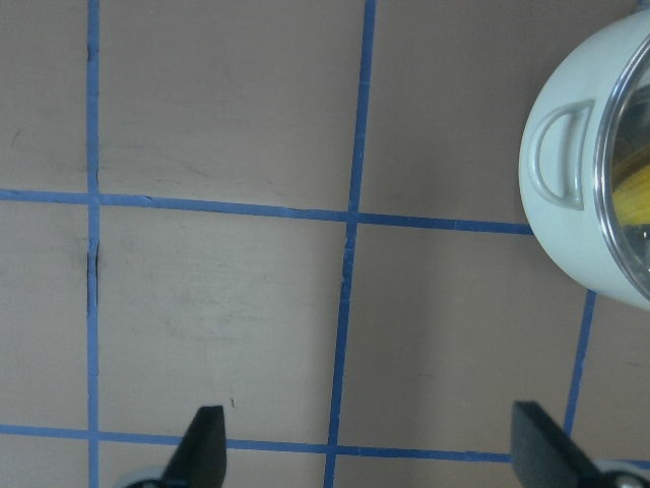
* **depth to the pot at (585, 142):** 0.308 m
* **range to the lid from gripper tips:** 0.244 m
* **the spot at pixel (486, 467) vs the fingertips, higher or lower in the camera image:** Lower
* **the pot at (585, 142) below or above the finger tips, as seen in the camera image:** Above
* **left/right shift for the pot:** Right: 0.157 m
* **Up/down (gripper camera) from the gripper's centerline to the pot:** Up
